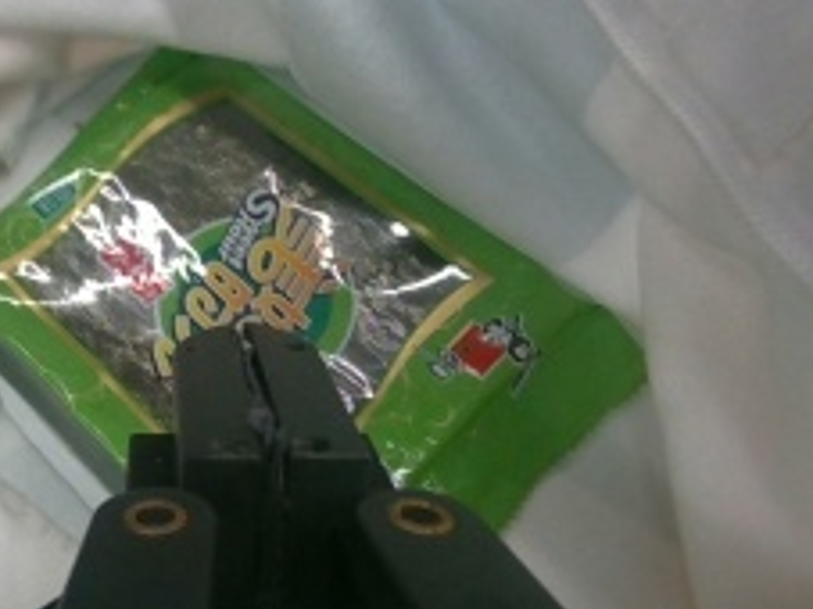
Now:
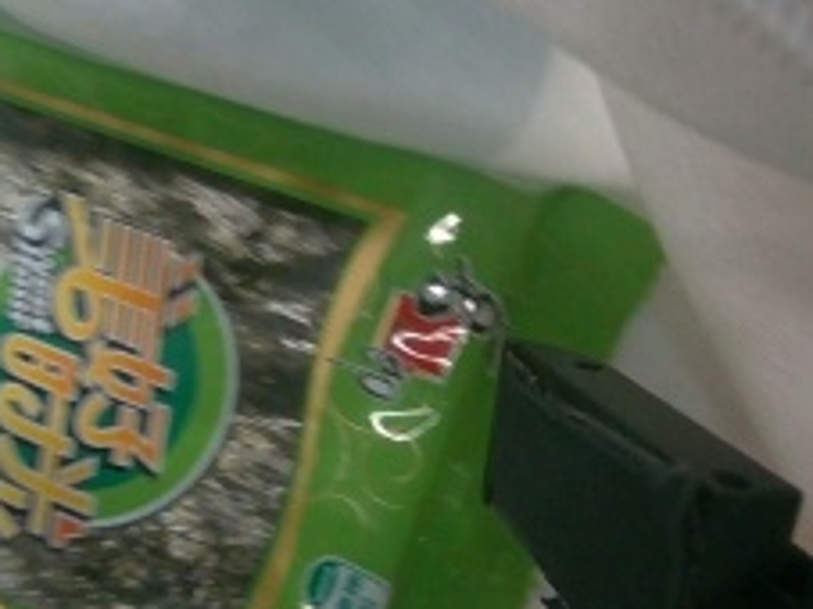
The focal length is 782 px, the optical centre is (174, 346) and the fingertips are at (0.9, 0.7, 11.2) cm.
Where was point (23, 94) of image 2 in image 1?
[278, 128]
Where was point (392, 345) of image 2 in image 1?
[456, 350]
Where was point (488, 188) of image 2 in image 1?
[551, 285]
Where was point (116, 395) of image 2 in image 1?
[268, 320]
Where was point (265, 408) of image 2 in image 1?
[363, 359]
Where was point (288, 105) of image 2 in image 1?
[446, 187]
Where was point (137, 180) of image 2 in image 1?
[329, 202]
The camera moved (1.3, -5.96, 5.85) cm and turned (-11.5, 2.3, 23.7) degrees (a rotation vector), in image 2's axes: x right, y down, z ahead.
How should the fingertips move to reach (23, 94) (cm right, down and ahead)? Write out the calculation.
Match in image 1: (278, 128)
Lens distortion: small
Without the rotation = (278, 128) rotated by (11.5, -2.3, -23.7) degrees = (116, -68)
Shift in y = -68 - 94 = -162 px
Pixels from centre = -68 - 346 = -414 px
Depth = (focal length × move down - pixels from centre × move ahead) / shift = (782 × (-5.96) - (-414) × 5.85) / (-162) = (-4660.72 - (-2421.9)) / (-162) = -2238.82 / (-162) = 13.8 cm
Right of the camera = (x - centre x) × depth / focal length = (23 - 174) × 13.8 / 782 = -2.7 cm
Down from the camera = (y - centre y) × depth / focal length = (94 - 346) × 13.8 / 782 = -4.4 cm
Offset = (right, down, depth) - fingertips = (-2.7, -4.4, 13.8) - (0.9, 0.7, 11.2) = (-3.6, -5.1, 2.6) cm
Between the fingers? no
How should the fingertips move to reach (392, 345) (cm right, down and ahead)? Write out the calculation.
Match in image 1: (456, 350)
Lens distortion: small
Without the rotation = (456, 350) rotated by (11.5, -2.3, -23.7) degrees = (376, 86)
Shift in y = 86 - 345 = -259 px
Pixels from centre = 86 - 346 = -260 px
Depth = (focal length × move down - pixels from centre × move ahead) / shift = (782 × (-5.96) - (-260) × 5.85) / (-259) = (-4660.72 - (-1521)) / (-259) = -3139.72 / (-259) = 12.1 cm
Right of the camera = (x - centre x) × depth / focal length = (392 - 174) × 12.1 / 782 = 3.4 cm
Down from the camera = (y - centre y) × depth / focal length = (345 - 346) × 12.1 / 782 = 0.0 cm
Offset = (right, down, depth) - fingertips = (3.4, 0.0, 12.1) - (0.9, 0.7, 11.2) = (2.5, -0.7, 0.9) cm
Between the fingers? maybe
